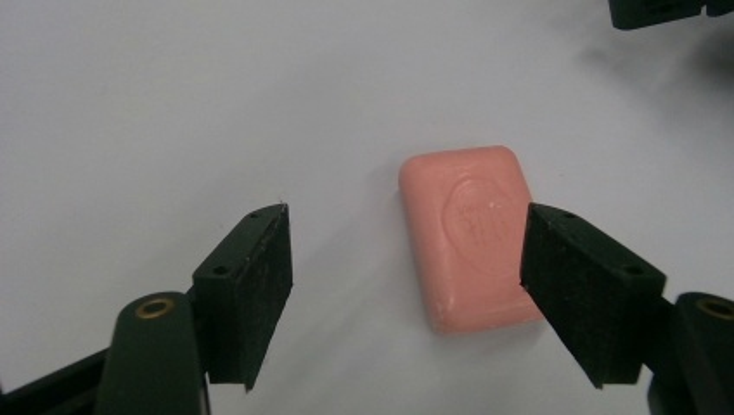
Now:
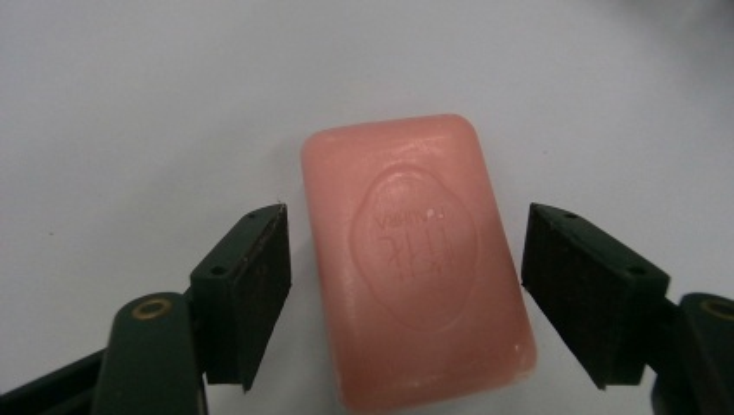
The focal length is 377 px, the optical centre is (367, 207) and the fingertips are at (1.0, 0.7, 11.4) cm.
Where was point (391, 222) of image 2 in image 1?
[467, 210]
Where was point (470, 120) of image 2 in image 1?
[511, 149]
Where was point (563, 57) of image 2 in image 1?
[572, 110]
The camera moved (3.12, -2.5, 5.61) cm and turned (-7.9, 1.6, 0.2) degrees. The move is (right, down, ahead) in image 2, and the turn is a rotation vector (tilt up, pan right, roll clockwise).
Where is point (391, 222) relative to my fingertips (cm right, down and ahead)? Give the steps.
Same point in image 1: (467, 210)
Lens distortion: small
Without the rotation = (467, 210) rotated by (7.9, -1.6, -0.2) degrees = (457, 158)
Parallax in x = 457 − 391 = 66 px
Pixels from centre = 457 − 367 = 90 px
Depth = (focal length × move right − pixels from centre × move ahead) / parallax = (377 × 3.12 − 90 × 5.61) / 66 = (1176.24 − 504.9) / 66 = 671.34 / 66 = 10.2 cm
Right of the camera = (x − centre x) × depth / focal length = (391 − 367) × 10.2 / 377 = 0.6 cm
Down from the camera = (y − centre y) × depth / focal length = (222 − 207) × 10.2 / 377 = 0.4 cm
Offset = (right, down, depth) − fingertips = (0.6, 0.4, 10.2) − (1.0, 0.7, 11.4) = (-0.4, -0.3, -1.2) cm
Between the fingers? yes
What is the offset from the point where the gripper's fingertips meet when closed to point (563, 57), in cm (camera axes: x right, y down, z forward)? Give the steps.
Same point in image 1: (572, 110)
Lens distortion: small
Without the rotation = (572, 110) rotated by (7.9, -1.6, -0.2) degrees = (567, 53)
Parallax in x = 567 − 563 = 4 px, too small to triangulate
Estimated depth ≈ 15.1 cm
Right of the camera = (x − centre x) × depth / focal length = (563 − 367) × 15.1 / 377 = 7.9 cm
Down from the camera = (y − centre y) × depth / focal length = (57 − 207) × 15.1 / 377 = -6.0 cm
Offset = (right, down, depth) − fingertips = (7.9, -6.0, 15.1) − (1.0, 0.7, 11.4) = (6.9, -6.7, 3.7) cm
Between the fingers? no
